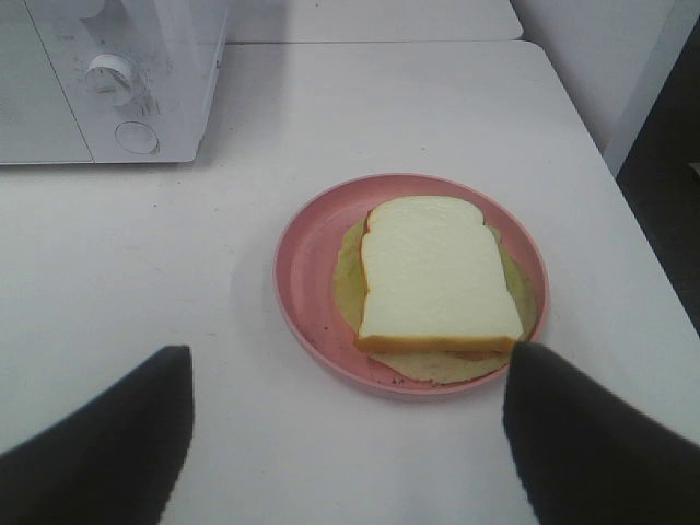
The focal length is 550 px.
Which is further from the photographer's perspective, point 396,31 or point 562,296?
point 396,31

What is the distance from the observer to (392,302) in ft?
1.216

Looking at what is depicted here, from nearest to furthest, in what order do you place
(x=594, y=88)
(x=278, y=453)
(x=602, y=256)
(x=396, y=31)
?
(x=278, y=453)
(x=602, y=256)
(x=594, y=88)
(x=396, y=31)

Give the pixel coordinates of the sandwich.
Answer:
(438, 275)

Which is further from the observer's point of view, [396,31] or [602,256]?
[396,31]

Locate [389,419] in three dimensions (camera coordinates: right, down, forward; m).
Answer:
(0.027, 0.119, 0.364)

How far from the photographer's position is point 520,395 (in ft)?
0.368

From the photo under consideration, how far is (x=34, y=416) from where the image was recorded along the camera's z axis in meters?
0.369

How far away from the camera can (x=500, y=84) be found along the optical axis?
63.9 centimetres

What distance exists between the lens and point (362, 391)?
0.377 m

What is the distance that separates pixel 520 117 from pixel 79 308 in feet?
1.536

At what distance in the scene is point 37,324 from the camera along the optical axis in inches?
16.37

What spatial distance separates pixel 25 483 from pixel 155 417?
1.20 inches

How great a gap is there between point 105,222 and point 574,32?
557 millimetres

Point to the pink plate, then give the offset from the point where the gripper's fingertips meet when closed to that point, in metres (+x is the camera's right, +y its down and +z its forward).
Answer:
[302, 264], offset (-0.039, -0.012, 0.325)

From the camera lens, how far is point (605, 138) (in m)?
0.599

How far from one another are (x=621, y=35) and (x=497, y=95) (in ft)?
0.437

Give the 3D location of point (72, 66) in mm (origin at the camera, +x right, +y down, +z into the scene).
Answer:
(-220, -139, 437)

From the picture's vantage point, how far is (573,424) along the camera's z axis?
0.300 feet
